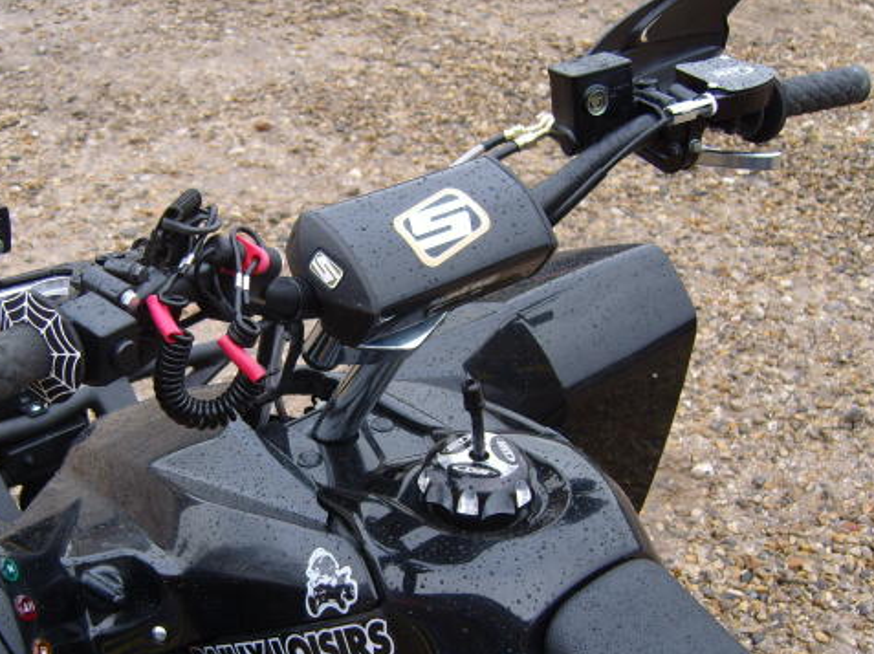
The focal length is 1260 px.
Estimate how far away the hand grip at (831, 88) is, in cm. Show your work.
Endpoints: (781, 98), (871, 80)
Actual size ~ 7.0 cm
Apparent size = sqrt((871 - 781)**2 + (98 - 80)**2) = 92 px
Depth = focal length * actual size / apparent size = 1260 * 7.0 / 92 = 95.9 cm
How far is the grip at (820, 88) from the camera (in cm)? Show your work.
Endpoints: (781, 99), (871, 81)
Actual size ~ 7.0 cm
Apparent size = sqrt((871 - 781)**2 + (99 - 81)**2) = 92 px
Depth = focal length * actual size / apparent size = 1260 * 7.0 / 92 = 95.9 cm
